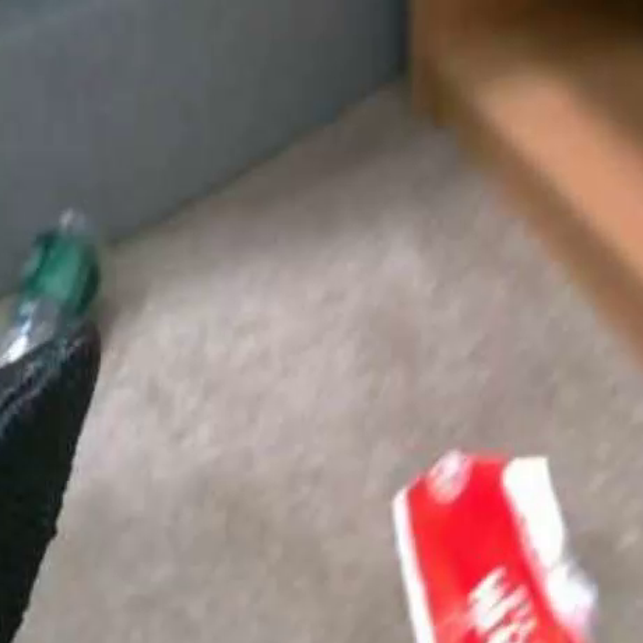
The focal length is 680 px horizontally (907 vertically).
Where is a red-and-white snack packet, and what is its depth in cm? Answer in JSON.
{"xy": [501, 617], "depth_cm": 37.0}
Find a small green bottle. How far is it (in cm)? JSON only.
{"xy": [52, 283], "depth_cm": 54.1}
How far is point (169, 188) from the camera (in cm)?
63.8
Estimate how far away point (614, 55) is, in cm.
64.5
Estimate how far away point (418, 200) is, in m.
0.655
